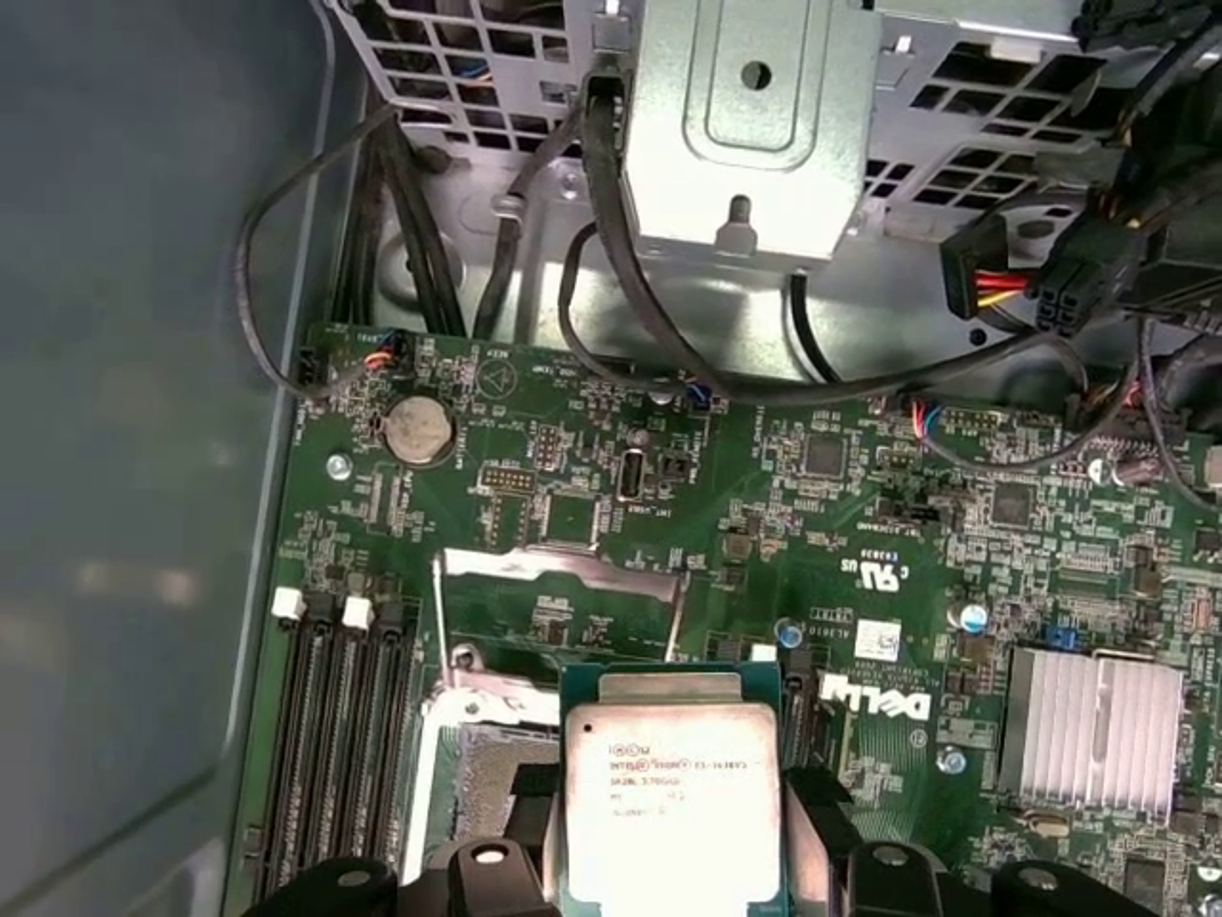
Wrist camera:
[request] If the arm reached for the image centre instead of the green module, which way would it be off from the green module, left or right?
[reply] left
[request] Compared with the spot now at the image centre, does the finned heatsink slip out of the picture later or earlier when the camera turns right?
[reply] later
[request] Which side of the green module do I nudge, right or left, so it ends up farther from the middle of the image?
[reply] left
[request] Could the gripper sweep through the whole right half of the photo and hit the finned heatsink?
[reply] yes
